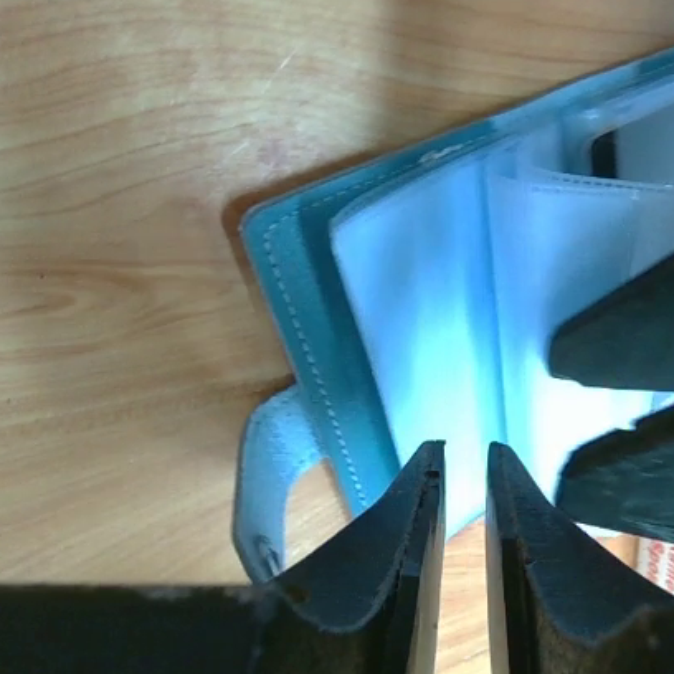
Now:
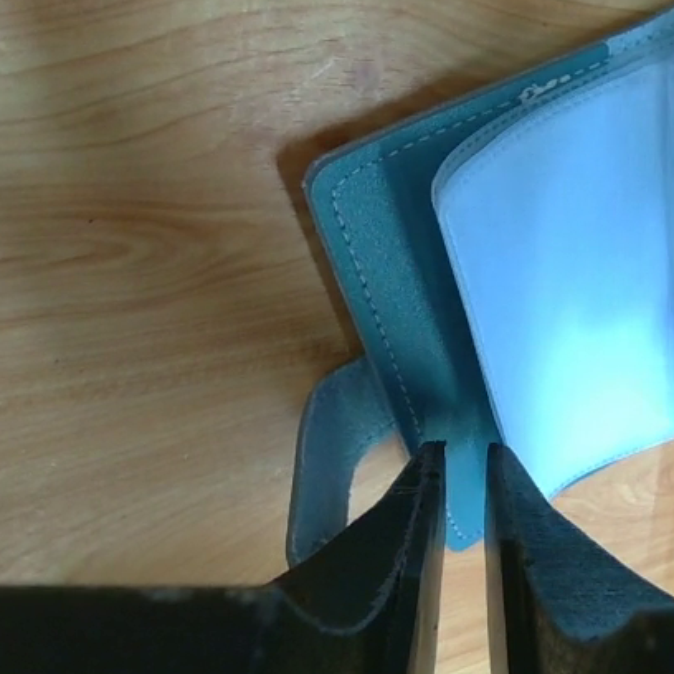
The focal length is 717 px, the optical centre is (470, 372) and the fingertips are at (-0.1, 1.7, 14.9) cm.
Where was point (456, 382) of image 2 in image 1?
[369, 412]
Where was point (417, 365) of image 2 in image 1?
[339, 392]
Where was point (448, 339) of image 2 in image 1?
[359, 375]
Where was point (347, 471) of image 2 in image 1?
[282, 496]
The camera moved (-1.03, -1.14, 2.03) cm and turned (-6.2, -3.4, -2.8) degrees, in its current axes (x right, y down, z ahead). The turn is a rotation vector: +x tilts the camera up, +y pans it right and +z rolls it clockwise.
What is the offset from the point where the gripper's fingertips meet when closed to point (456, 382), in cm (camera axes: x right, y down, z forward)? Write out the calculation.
Match in image 1: (369, 412)
Lens distortion: small
Without the rotation = (369, 412) rotated by (6.2, 3.4, 2.8) degrees = (412, 330)
Shift in y = 330 - 382 = -52 px
Pixels from centre = 330 - 372 = -42 px
Depth = (focal length * move down - pixels from centre * move ahead) / shift = (717 * (-1.14) - (-42) * 2.03) / (-52) = (-817.38 - (-85.26)) / (-52) = -732.12 / (-52) = 14.1 cm
Right of the camera = (x - centre x) * depth / focal length = (456 - 470) * 14.1 / 717 = -0.3 cm
Down from the camera = (y - centre y) * depth / focal length = (382 - 372) * 14.1 / 717 = 0.2 cm
From the fingertips = (right, down, depth) - fingertips = (-0.3, 0.2, 14.1) - (-0.1, 1.7, 14.9) = (-0.2, -1.5, -0.8) cm
Between the fingers? maybe
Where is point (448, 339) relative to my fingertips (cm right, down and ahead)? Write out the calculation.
Match in image 1: (359, 375)
Lens distortion: small
Without the rotation = (359, 375) rotated by (6.2, 3.4, 2.8) degrees = (404, 293)
Shift in y = 293 - 339 = -46 px
Pixels from centre = 293 - 372 = -79 px
Depth = (focal length * move down - pixels from centre * move ahead) / shift = (717 * (-1.14) - (-79) * 2.03) / (-46) = (-817.38 - (-160.37)) / (-46) = -657.01 / (-46) = 14.3 cm
Right of the camera = (x - centre x) * depth / focal length = (448 - 470) * 14.3 / 717 = -0.4 cm
Down from the camera = (y - centre y) * depth / focal length = (339 - 372) * 14.3 / 717 = -0.7 cm
From the fingertips = (right, down, depth) - fingertips = (-0.4, -0.7, 14.3) - (-0.1, 1.7, 14.9) = (-0.3, -2.4, -0.6) cm
Between the fingers? no
